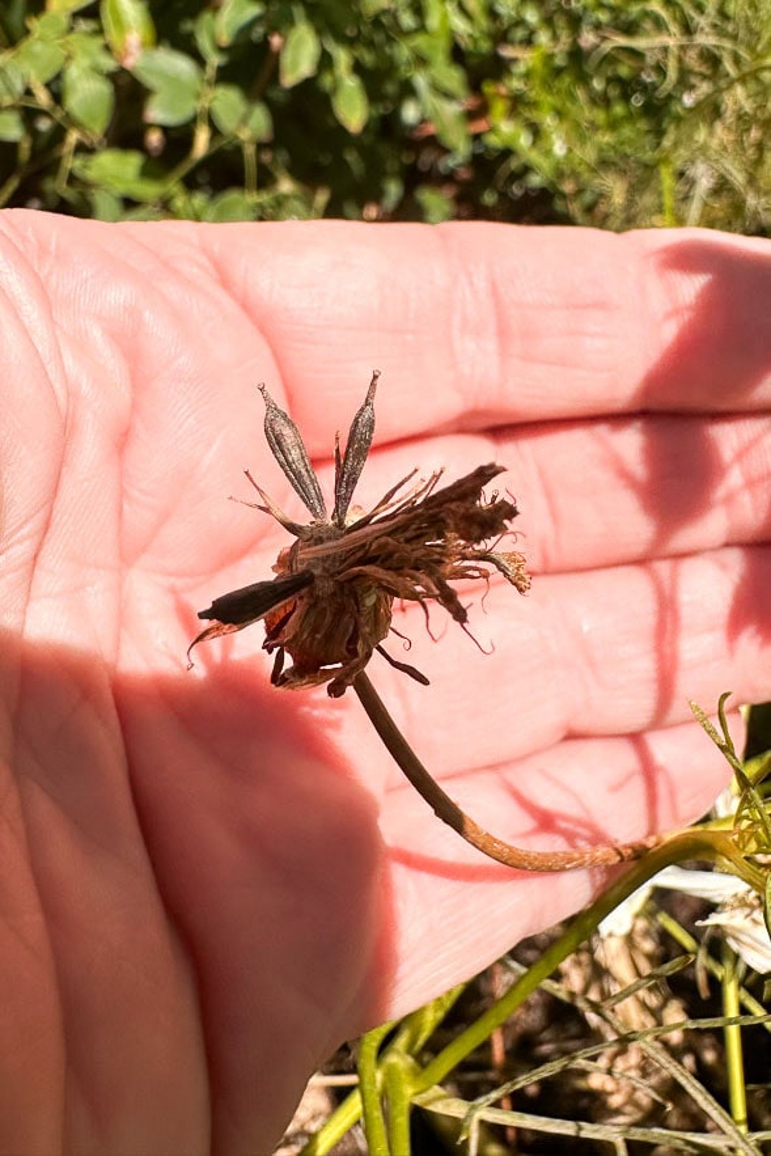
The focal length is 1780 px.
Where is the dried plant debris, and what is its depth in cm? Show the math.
Location: (363, 559)
Opposite edges: (190, 648), (502, 470)
Apparent size = sqrt((502 - 190)**2 + (648 - 470)**2) = 359 px
Real size ~ 3.5 cm
Depth = focal length * real size / apparent size = 1780 * 3.5 / 359 = 17.4 cm
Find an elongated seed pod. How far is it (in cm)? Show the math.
Location: (355, 453)
Opposite edges: (335, 524), (377, 369)
Apparent size = sqrt((377 - 335)**2 + (524 - 369)**2) = 161 px
Real size ~ 1.6 cm
Depth = focal length * real size / apparent size = 1780 * 1.6 / 161 = 17.7 cm
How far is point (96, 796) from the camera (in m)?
0.19
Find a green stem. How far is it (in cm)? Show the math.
Location: (469, 824)
Opposite edges: (354, 687), (628, 860)
Apparent size = sqrt((628 - 354)**2 + (860 - 687)**2) = 324 px
Real size ~ 3.4 cm
Depth = focal length * real size / apparent size = 1780 * 3.4 / 324 = 18.7 cm
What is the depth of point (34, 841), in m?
0.18
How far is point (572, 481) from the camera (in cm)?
24.3
